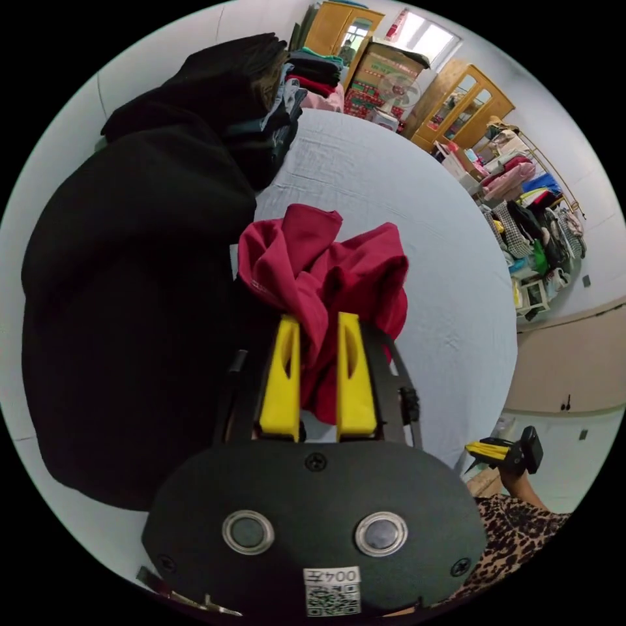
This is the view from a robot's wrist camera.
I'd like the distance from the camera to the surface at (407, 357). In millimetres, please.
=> It's roughly 348 millimetres from the lens.
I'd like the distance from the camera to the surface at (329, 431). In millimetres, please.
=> It's roughly 289 millimetres from the lens.
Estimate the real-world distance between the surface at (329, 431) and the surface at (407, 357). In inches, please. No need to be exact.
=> roughly 8 inches
